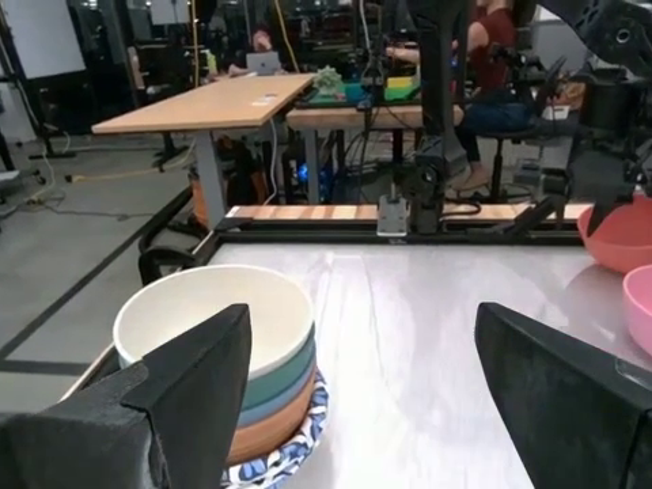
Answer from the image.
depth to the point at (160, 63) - 137.2 inches.
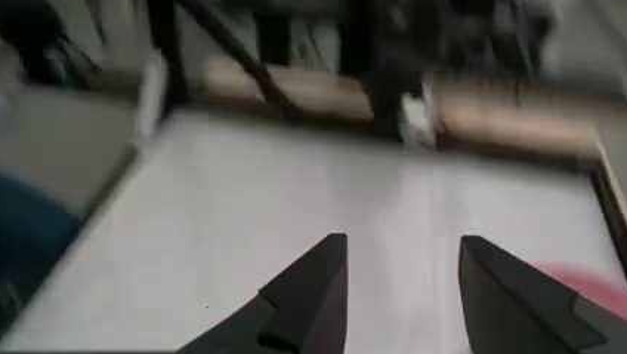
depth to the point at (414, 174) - 31.8 inches.
